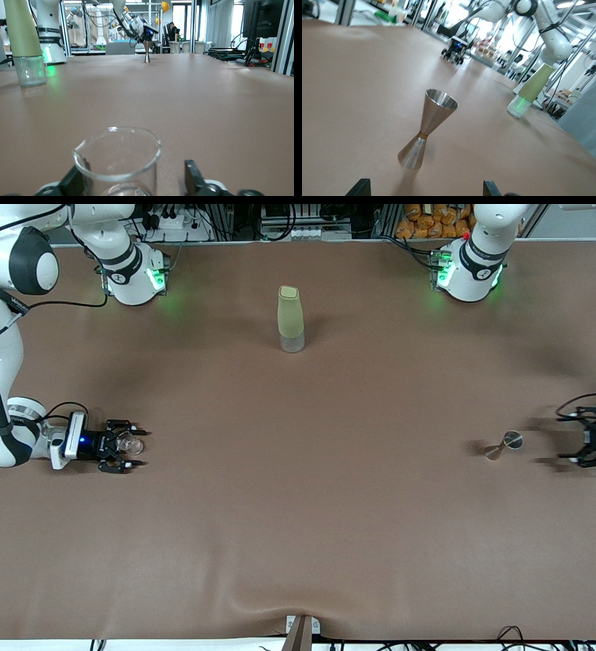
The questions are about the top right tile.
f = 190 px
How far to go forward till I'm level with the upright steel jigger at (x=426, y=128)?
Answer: 10.7 centimetres
